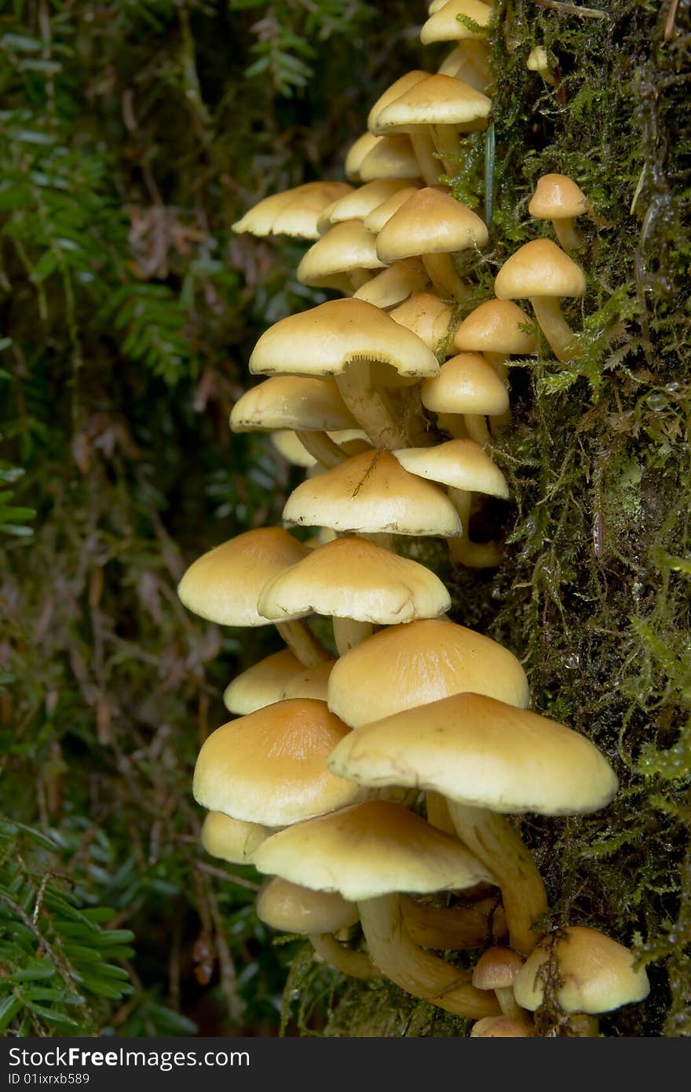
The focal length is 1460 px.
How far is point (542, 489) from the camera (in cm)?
33.6
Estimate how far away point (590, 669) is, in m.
0.330
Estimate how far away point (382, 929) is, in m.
0.309
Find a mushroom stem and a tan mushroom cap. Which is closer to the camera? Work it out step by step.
Mushroom stem: pixel (505, 869), depth ≈ 30.1 cm
Tan mushroom cap: pixel (479, 755), depth ≈ 26.1 cm
Compare the depths: 26.1 < 30.1
Closer: tan mushroom cap
